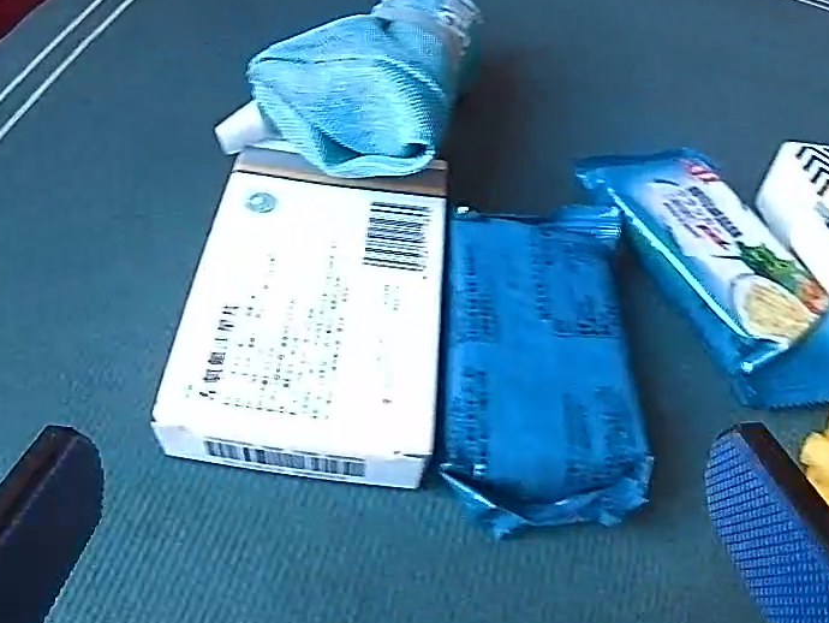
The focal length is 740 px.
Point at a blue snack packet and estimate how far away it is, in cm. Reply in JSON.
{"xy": [722, 286], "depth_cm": 20.1}
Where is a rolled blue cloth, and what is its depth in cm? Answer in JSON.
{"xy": [362, 94], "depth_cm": 19.6}
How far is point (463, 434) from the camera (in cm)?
16.3
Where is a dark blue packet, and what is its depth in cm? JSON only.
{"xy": [542, 365], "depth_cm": 17.6}
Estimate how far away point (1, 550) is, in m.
0.074
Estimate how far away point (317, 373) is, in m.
0.171
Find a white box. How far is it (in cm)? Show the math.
Location: (308, 328)
Endpoints: (184, 306), (442, 328)
Apparent size = √((442 - 184)² + (328 - 306)²) = 259 px
Actual size ≈ 6.5 cm
Depth = focal length × actual size / apparent size = 740 × 6.5 / 259 = 18.6 cm
